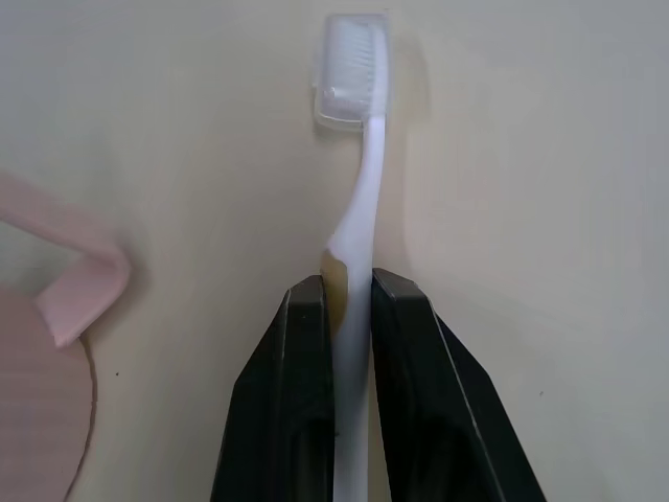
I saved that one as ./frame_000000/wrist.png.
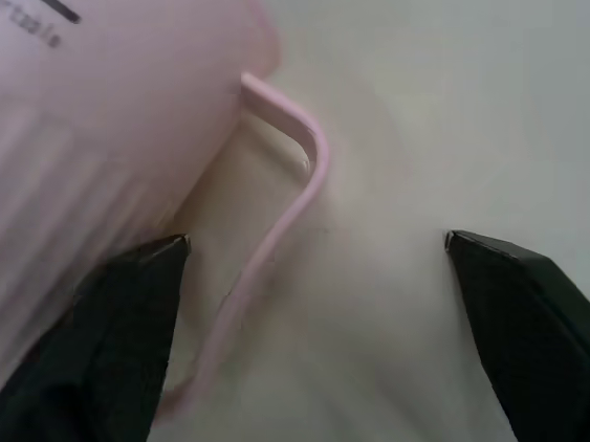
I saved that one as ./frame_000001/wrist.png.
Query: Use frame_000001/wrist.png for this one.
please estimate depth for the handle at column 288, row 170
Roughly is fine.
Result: about 11 centimetres
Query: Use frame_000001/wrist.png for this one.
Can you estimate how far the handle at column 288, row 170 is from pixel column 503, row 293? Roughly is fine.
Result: about 6 centimetres
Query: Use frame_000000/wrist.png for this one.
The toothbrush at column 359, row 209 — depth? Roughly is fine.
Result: about 9 centimetres
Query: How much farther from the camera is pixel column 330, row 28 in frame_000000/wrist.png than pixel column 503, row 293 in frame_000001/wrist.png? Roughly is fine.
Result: 4 centimetres
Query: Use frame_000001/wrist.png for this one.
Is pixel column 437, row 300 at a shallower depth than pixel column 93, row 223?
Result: no
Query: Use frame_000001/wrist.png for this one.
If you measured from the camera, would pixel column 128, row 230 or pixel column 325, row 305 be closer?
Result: pixel column 128, row 230
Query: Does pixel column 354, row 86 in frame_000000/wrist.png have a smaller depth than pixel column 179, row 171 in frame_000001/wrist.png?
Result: no
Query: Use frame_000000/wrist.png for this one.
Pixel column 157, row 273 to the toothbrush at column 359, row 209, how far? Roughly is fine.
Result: about 7 centimetres
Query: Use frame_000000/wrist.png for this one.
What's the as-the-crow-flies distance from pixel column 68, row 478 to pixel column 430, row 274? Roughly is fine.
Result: about 11 centimetres
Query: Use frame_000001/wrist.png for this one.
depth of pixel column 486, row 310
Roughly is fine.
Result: about 8 centimetres
